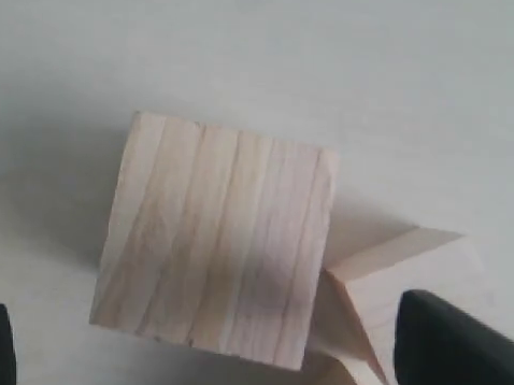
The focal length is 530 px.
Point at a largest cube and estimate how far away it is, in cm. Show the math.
Location: (214, 246)
Opposite edges: (194, 346), (239, 131)
Apparent size = sqrt((239 - 194)**2 + (346 - 131)**2) = 220 px
Actual size ~ 5.9 cm
Distance from the camera = focal length * actual size / apparent size = 530 * 5.9 / 220 = 14.2 cm
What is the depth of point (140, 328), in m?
0.143
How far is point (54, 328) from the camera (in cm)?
21.1
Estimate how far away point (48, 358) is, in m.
0.211
